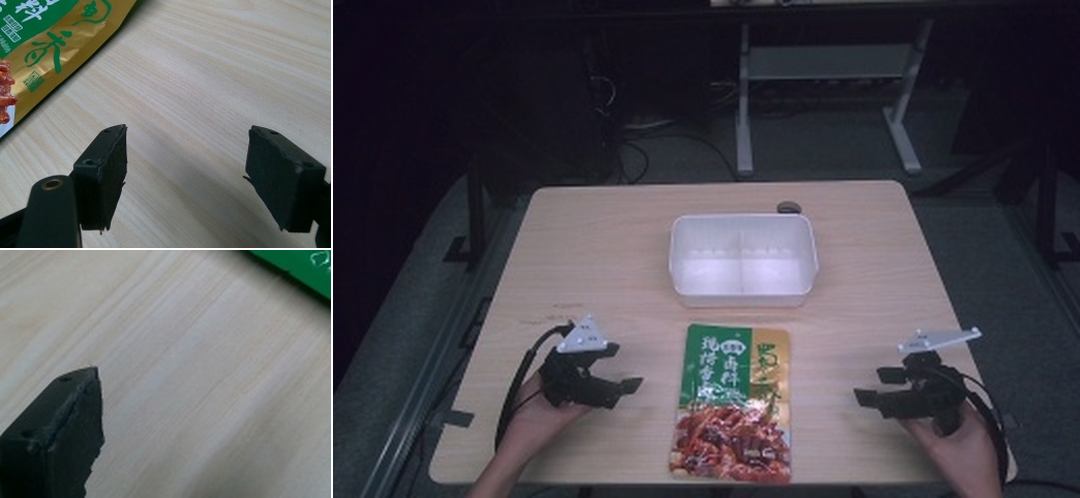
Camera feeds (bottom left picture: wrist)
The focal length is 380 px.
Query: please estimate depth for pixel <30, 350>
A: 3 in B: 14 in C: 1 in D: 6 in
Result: D
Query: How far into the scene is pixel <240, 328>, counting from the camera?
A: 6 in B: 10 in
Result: A
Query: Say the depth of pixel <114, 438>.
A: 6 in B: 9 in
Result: A
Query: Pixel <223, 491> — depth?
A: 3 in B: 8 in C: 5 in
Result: C
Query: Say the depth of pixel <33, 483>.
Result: 3 in.
